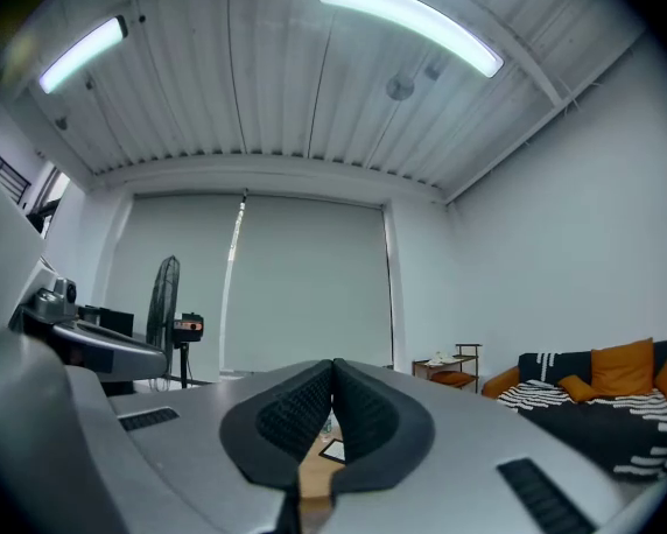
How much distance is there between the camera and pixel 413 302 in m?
1.865

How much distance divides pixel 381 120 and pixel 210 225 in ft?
7.401

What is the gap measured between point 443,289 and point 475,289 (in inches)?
19.52

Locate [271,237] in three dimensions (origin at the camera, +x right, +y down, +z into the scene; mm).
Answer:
(-718, -345, 1949)

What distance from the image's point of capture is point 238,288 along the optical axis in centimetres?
170.6

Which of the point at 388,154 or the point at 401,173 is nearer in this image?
the point at 388,154

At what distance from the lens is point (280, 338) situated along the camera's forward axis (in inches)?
65.45

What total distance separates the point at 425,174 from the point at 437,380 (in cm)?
264.2

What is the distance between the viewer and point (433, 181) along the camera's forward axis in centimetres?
234.2

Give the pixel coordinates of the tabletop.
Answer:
[321, 465]

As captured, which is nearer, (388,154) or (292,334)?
(292,334)

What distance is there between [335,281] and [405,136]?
1877 mm

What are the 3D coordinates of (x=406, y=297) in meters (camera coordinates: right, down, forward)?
(0.813, 0.343, 1.864)

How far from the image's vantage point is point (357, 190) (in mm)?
2230

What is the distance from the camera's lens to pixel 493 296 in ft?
5.612

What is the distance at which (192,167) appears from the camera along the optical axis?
5.441 feet

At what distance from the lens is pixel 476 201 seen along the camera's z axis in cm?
201.8
